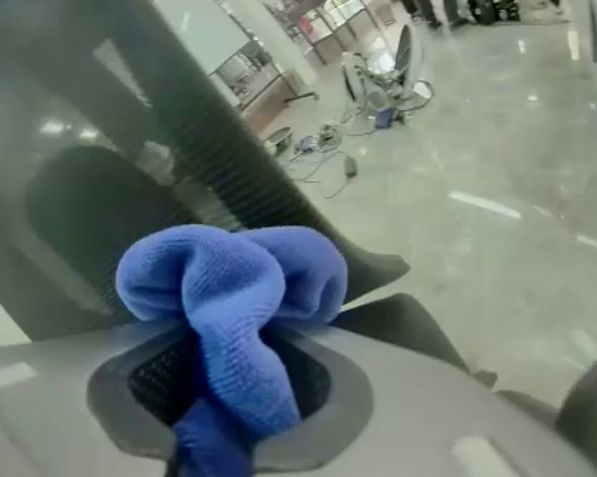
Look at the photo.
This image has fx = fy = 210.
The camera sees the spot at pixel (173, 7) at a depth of 98.0 cm.
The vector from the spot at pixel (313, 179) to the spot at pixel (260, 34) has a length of 209.8 cm.
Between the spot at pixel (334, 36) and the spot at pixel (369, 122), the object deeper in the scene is the spot at pixel (334, 36).
